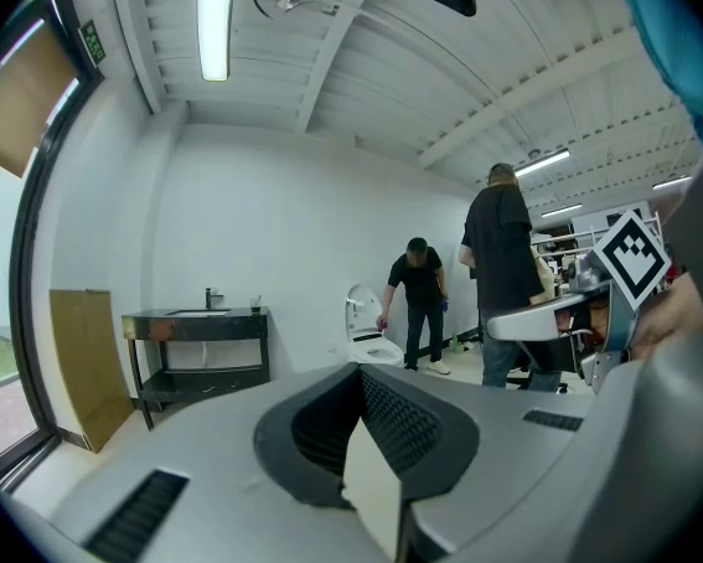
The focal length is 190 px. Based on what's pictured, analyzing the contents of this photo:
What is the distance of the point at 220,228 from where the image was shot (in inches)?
57.27

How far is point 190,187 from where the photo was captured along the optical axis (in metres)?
1.313

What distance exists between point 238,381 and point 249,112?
2622 millimetres

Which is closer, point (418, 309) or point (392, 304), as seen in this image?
point (418, 309)

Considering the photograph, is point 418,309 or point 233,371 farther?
point 418,309

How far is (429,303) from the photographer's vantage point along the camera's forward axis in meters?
1.848

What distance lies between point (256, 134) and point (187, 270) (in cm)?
157.5

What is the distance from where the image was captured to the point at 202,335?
97.9 cm

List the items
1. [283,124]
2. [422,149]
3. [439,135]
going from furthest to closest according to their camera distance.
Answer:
[422,149] → [439,135] → [283,124]

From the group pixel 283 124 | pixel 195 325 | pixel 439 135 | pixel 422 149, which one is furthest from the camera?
pixel 422 149

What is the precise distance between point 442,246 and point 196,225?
305.5 cm

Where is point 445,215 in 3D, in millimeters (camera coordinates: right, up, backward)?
(1527, 1061, -2709)

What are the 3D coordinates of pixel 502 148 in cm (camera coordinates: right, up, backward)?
(242.6, 209.4, -204.3)

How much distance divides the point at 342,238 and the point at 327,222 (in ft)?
0.765

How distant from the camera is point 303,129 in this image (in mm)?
1697

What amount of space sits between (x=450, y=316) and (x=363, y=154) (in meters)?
2.649

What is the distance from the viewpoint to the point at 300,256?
5.799 feet

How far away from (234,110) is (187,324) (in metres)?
2.159

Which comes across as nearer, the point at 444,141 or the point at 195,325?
the point at 195,325

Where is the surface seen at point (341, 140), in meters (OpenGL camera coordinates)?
(-0.130, 1.761, -1.974)

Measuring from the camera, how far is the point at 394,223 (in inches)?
88.65

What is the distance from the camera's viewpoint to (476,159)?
2.427 metres

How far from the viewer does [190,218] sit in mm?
1334
